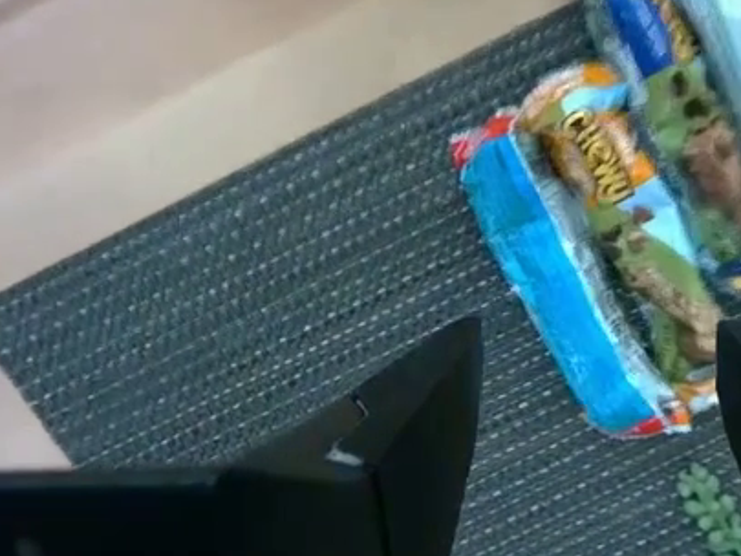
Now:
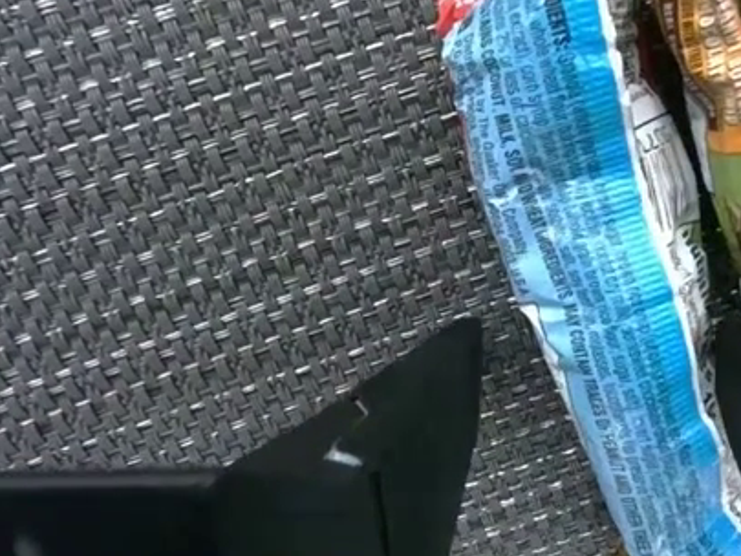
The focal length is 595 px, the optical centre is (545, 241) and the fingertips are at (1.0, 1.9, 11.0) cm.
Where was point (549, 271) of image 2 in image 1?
[520, 267]
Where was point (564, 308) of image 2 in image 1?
[530, 284]
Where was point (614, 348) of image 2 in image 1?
[553, 297]
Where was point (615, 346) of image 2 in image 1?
[554, 297]
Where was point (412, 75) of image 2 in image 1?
[447, 192]
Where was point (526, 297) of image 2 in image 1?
[511, 281]
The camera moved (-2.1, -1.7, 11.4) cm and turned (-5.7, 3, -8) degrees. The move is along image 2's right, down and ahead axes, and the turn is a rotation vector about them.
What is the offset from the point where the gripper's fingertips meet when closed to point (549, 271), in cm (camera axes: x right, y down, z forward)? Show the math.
Same point in image 1: (520, 267)
Lens distortion: small
Corrected for the turn = (520, 267) rotated by (5.7, -3, 8) degrees = (489, 202)
Parallax in y = 202 - 271 = -69 px
Pixels from centre = 202 - 241 = -39 px
Depth = (focal length · move down - pixels from centre · move ahead) / parallax = (595 · (-1.7) - (-39) · 11.4) / (-69) = (-1011.5 - (-444.6)) / (-69) = -566.9 / (-69) = 8.2 cm
Right of the camera = (x - centre x) · depth / focal length = (549 - 545) · 8.2 / 595 = 0.1 cm
Down from the camera = (y - centre y) · depth / focal length = (271 - 241) · 8.2 / 595 = 0.4 cm
From the fingertips = (right, down, depth) - fingertips = (0.1, 0.4, 8.2) - (1.0, 1.9, 11.0) = (-0.9, -1.5, -2.8) cm
Is that point where the fingertips would close? no
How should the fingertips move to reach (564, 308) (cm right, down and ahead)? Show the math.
Same point in image 1: (530, 284)
Lens distortion: small
Corrected for the turn = (530, 284) rotated by (5.7, -3, 8) degrees = (497, 220)
Parallax in y = 220 - 308 = -88 px
Pixels from centre = 220 - 241 = -21 px
Depth = (focal length · move down - pixels from centre · move ahead) / parallax = (595 · (-1.7) - (-21) · 11.4) / (-88) = (-1011.5 - (-239.4)) / (-88) = -772.1 / (-88) = 8.8 cm
Right of the camera = (x - centre x) · depth / focal length = (564 - 545) · 8.8 / 595 = 0.3 cm
Down from the camera = (y - centre y) · depth / focal length = (308 - 241) · 8.8 / 595 = 1.0 cm
From the fingertips = (right, down, depth) - fingertips = (0.3, 1.0, 8.8) - (1.0, 1.9, 11.0) = (-0.7, -0.9, -2.2) cm
Is that point where the fingertips would close? maybe
